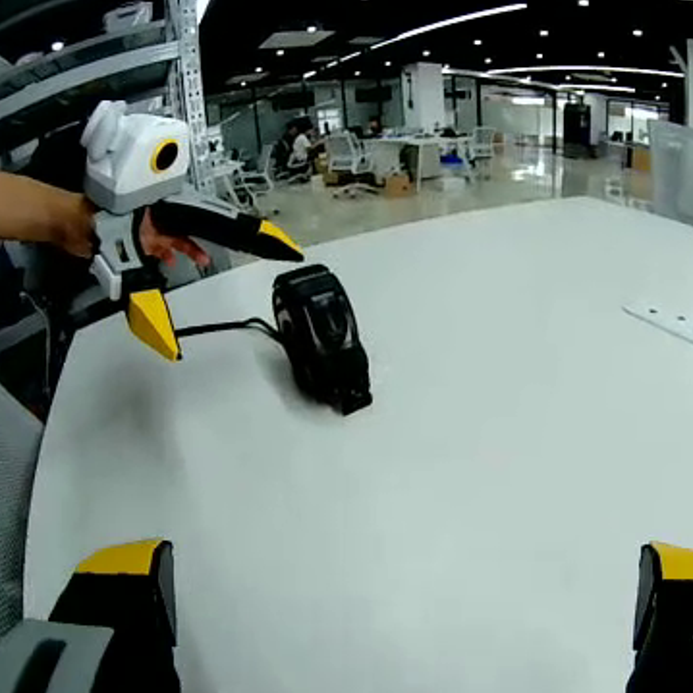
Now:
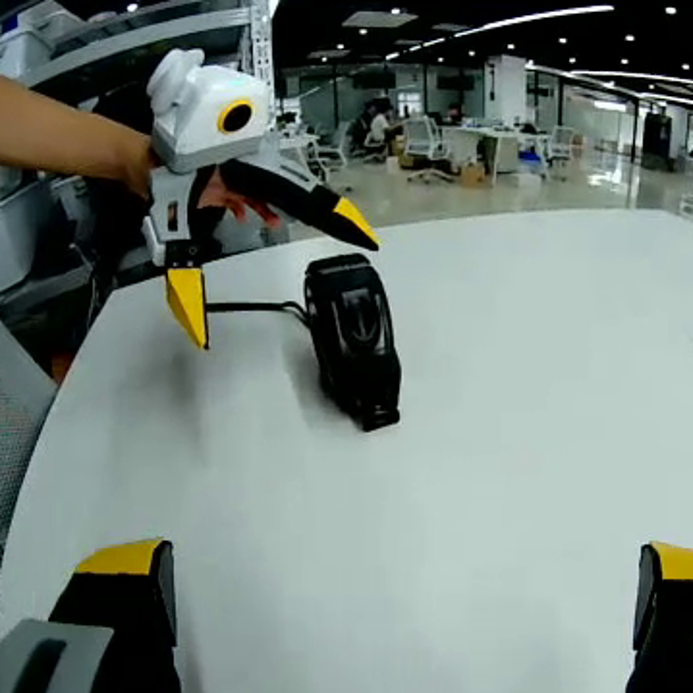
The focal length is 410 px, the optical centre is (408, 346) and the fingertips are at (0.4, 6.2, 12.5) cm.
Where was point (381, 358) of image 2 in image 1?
[349, 351]
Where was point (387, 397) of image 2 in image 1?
[360, 383]
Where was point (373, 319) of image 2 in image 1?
[341, 317]
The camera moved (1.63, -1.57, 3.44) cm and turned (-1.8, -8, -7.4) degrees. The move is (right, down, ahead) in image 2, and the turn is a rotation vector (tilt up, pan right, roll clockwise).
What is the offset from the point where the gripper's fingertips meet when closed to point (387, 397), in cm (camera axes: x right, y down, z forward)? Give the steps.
Match in image 1: (360, 383)
Lens distortion: small
With the camera's turn undone = (360, 383) rotated by (1.8, 8, 7.4) degrees = (414, 367)
Disparity in y = 367 - 397 = -30 px
Pixels from centre = 367 - 346 = 21 px
Depth = (focal length * move down - pixels from centre * move ahead) / disparity = (410 * (-1.57) - 21 * 3.44) / (-30) = (-643.7 - 72.24) / (-30) = -715.94 / (-30) = 23.9 cm
Right of the camera = (x - centre x) * depth / focal length = (387 - 408) * 23.9 / 410 = -1.2 cm
Down from the camera = (y - centre y) * depth / focal length = (397 - 346) * 23.9 / 410 = 3.0 cm
Offset = (right, down, depth) - fingertips = (-1.2, 3.0, 23.9) - (0.4, 6.2, 12.5) = (-1.6, -3.2, 11.4) cm
Would the fingertips close on that exact spot? no
